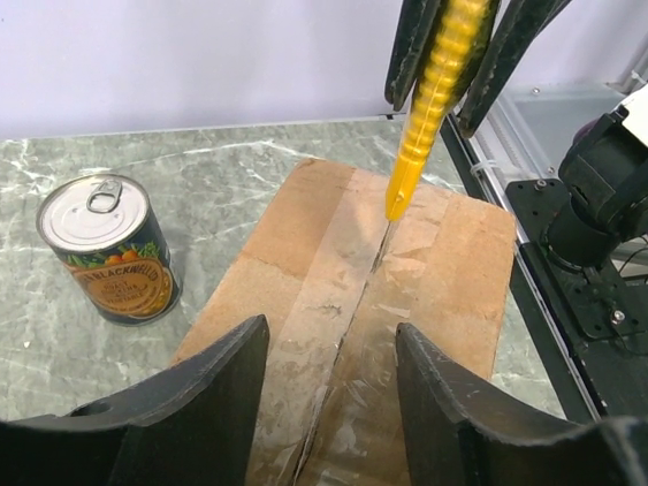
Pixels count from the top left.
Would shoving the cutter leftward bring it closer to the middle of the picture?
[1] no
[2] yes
[2]
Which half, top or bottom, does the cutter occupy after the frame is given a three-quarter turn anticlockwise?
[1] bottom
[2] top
[1]
